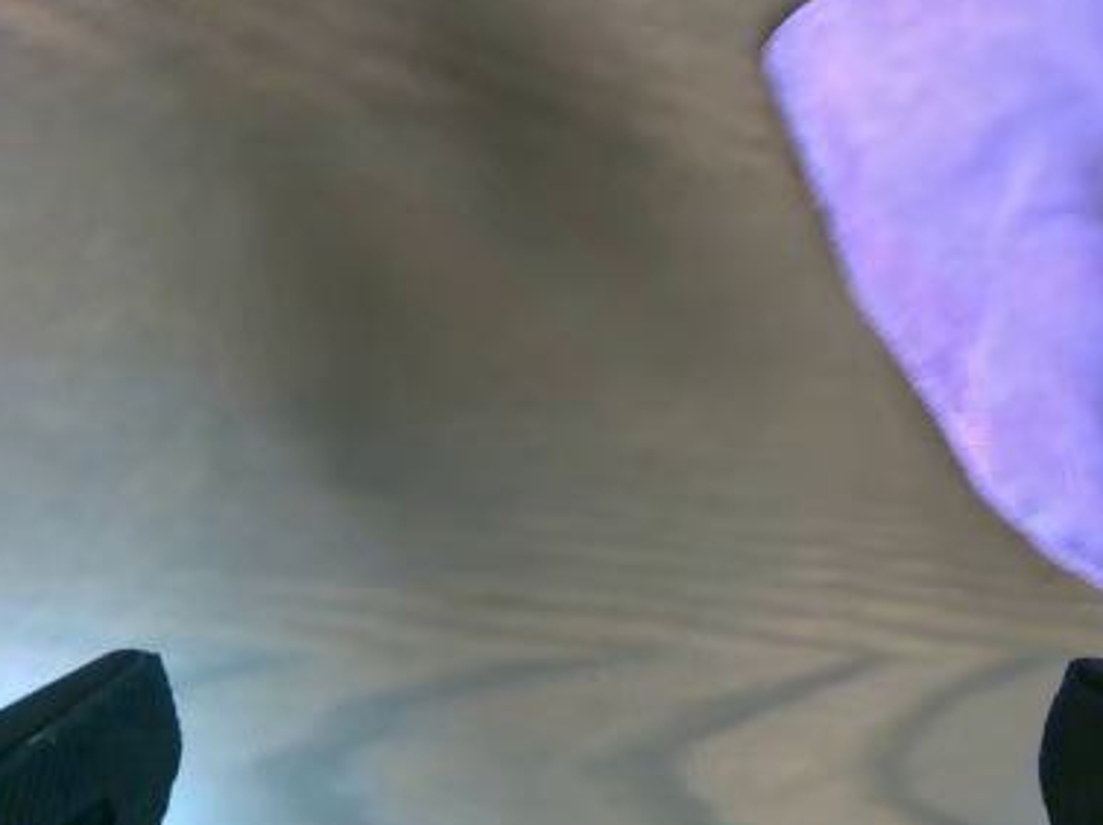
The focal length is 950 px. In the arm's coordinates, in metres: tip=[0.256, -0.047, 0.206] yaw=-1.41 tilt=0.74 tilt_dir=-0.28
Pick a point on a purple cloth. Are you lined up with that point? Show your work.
Purple cloth: pixel (1034, 103)
Going straight down, the gripper lands at: (338, 606)
Error right in the picture ≈ 0.296 m
Error up in the picture ≈ 0.222 m
Picture right, in the arm's axes = (cos(yaw), sin(yaw)) = (cos(-1.41), sin(-1.41)) = (0.160, -0.987)
Picture up, in the arm's axes = (-sin(yaw), cos(yaw)) = (0.987, 0.160)
Move = error right * picture right + error up * picture up = 0.296 * (0.160, -0.987) + 0.222 * (0.987, 0.160) = (0.266, -0.257) m
New position = tip + move = (0.256, -0.047) + (0.266, -0.257) = (0.522, -0.304) m
Length of the move = sqrt(0.266^2 + (-0.257)^2) = 0.370 m
Lined up (within 0.02 m)? 0.370 >= 0.02, so no
